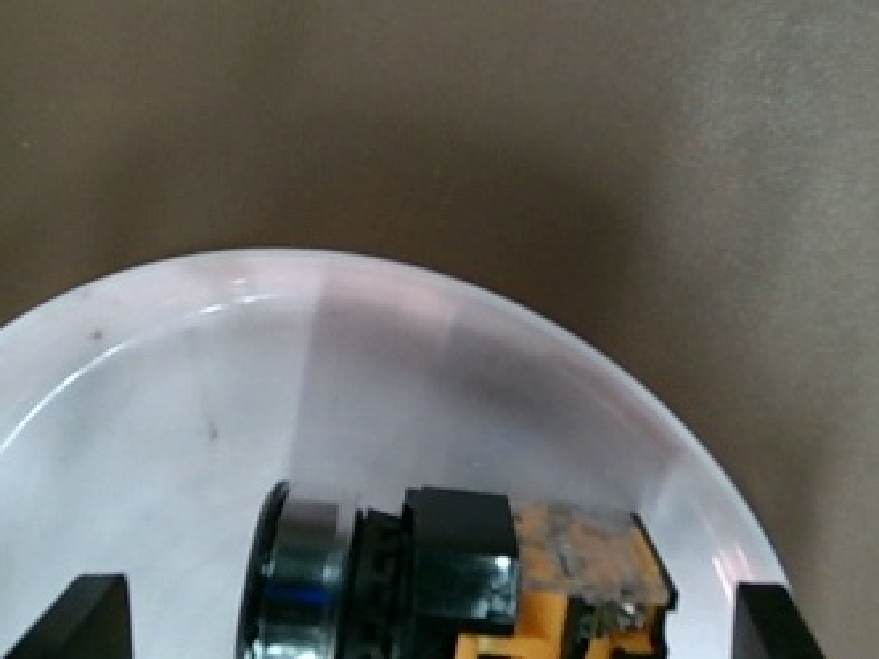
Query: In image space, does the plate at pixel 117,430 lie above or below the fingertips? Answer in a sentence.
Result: The plate at pixel 117,430 appears above the fingertips in the image.
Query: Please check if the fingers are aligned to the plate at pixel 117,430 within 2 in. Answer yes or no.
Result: No.
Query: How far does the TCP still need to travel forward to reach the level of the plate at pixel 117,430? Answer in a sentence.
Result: Ignoring sideways offset, the plate at pixel 117,430 is ahead of the fingertips along the gripper's axis by 3.2 cm.
